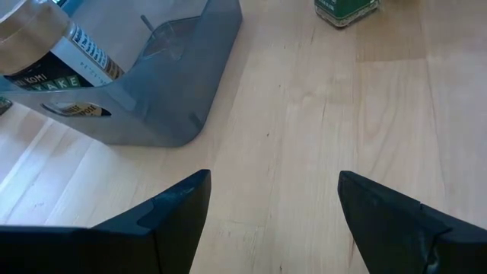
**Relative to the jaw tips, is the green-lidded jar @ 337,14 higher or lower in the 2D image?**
higher

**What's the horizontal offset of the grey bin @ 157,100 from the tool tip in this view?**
left: 67 mm

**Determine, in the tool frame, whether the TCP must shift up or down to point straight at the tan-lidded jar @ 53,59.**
up

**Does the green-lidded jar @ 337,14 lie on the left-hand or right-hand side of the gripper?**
right

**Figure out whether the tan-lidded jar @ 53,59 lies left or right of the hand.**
left

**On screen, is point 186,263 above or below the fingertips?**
below

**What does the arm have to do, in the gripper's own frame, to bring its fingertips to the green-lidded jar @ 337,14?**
right: 68 mm, up: 85 mm and forward: 136 mm

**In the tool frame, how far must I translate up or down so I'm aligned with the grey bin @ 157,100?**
up: 25 mm

